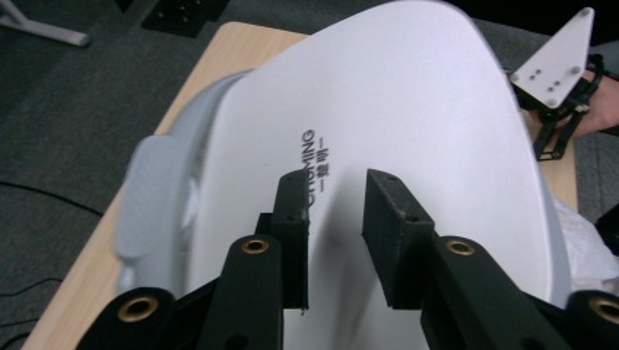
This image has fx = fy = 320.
The distance from the camera to the white liner bag at x=584, y=235 is 6 inches.
The straight-line distance between point x=234, y=69 and point x=104, y=304 is 15 inches.
From where the picture was taken, point x=234, y=69 is about 21 inches away.
The distance from the camera to point x=167, y=148 is 7 inches.
The vector from the white liner bag at x=584, y=235 to point x=324, y=21 has a length of 63 inches.
